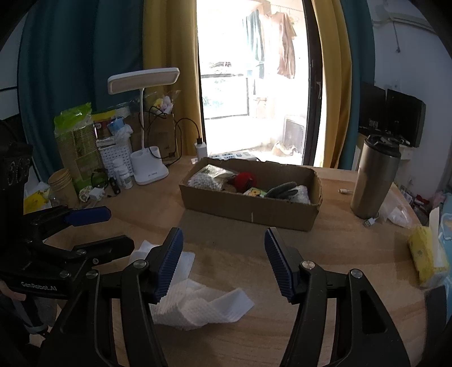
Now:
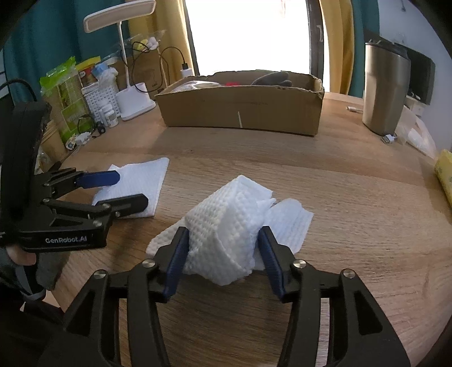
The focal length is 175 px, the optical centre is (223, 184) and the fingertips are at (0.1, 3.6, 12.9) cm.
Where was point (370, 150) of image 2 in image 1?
[352, 239]
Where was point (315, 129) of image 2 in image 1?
[310, 227]
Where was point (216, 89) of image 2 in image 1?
[235, 195]
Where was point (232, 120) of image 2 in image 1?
[245, 216]
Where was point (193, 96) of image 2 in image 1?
[215, 196]
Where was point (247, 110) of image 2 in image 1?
[259, 212]
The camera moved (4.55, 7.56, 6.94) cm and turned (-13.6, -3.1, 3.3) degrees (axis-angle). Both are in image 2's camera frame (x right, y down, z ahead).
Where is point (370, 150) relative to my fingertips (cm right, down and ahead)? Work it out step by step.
In image 1: (352, 239)
Lens distortion: too large to triangulate
Depth ≈ 17.8 cm
Right of the camera ≈ 21.0 cm
Down from the camera ≈ -4.9 cm
From the fingertips = (right, down, depth) − fingertips = (21.0, -4.9, 17.8) − (0.1, 3.6, 12.9) = (20.9, -8.5, 4.9) cm
Between the fingers? no
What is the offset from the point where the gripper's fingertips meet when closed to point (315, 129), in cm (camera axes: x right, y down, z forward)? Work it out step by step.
In image 1: (310, 227)
Lens distortion: too large to triangulate
Depth ≈ 20.4 cm
Right of the camera ≈ 12.5 cm
Down from the camera ≈ -7.5 cm
From the fingertips = (right, down, depth) − fingertips = (12.5, -7.5, 20.4) − (0.1, 3.6, 12.9) = (12.4, -11.1, 7.5) cm
Between the fingers? no
